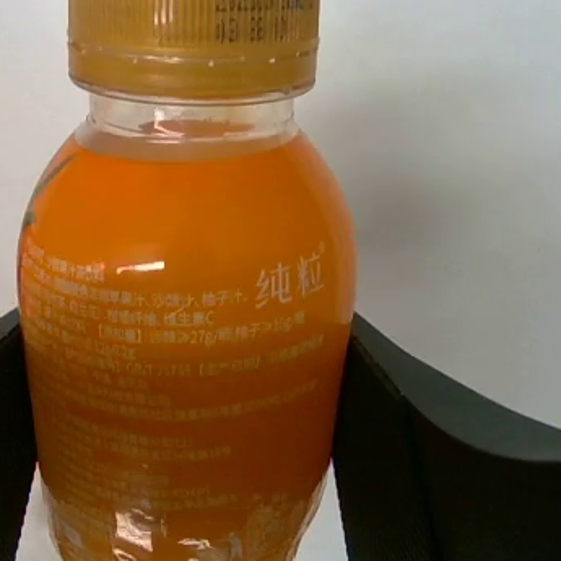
Prompt: How far are the gripper fingertips from the orange-filled bottle at x=186, y=257?
Response: ~0.066 m

